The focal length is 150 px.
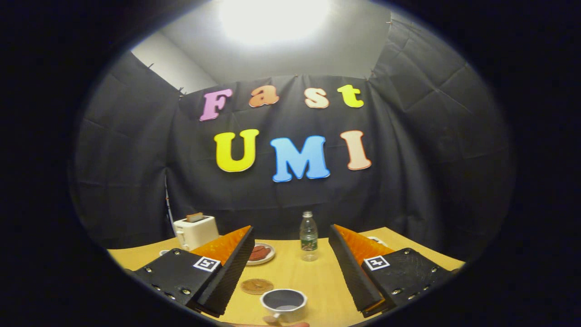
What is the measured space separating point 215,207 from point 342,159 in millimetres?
826

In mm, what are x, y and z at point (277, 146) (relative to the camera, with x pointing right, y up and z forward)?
(-105, 145, 826)

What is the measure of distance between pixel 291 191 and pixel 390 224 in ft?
2.25

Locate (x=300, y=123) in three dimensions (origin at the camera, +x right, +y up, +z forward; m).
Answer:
(0.026, 0.311, 0.840)

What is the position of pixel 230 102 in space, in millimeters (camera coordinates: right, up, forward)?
(-450, 524, 858)

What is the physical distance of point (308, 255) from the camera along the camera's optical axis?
16.77 inches

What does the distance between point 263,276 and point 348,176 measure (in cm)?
70.3

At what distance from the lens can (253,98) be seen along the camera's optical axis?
83.6cm

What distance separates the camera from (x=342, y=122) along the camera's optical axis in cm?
84.5

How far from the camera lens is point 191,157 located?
0.81 metres

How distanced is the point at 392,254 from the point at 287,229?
31.19 inches

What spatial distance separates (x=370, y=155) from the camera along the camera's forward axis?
32.47 inches

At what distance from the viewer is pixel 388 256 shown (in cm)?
6.4

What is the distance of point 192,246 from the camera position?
1.335ft

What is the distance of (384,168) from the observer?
813 millimetres

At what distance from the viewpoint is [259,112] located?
2.776 ft

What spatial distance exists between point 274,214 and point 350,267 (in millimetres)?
763

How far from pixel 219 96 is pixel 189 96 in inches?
14.22
